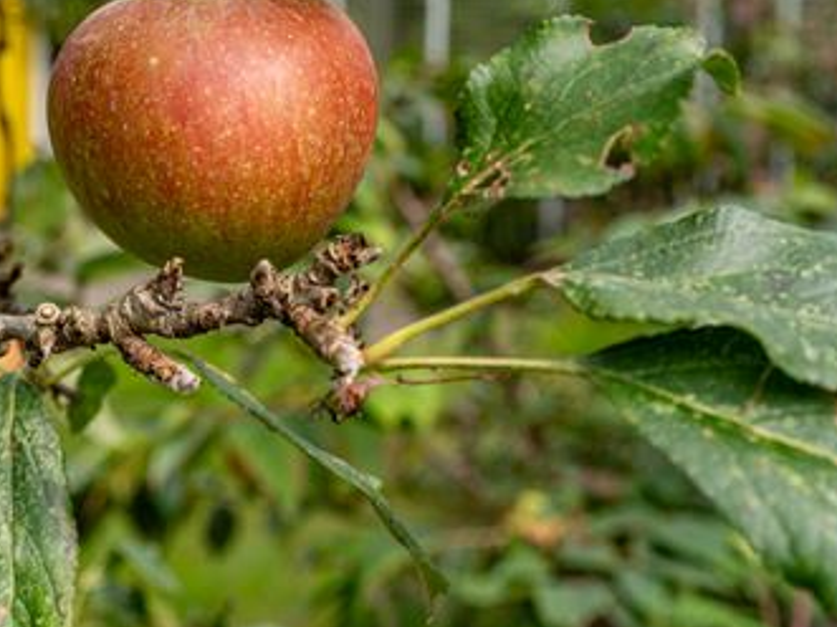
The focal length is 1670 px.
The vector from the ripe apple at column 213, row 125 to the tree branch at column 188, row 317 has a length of six centimetres.
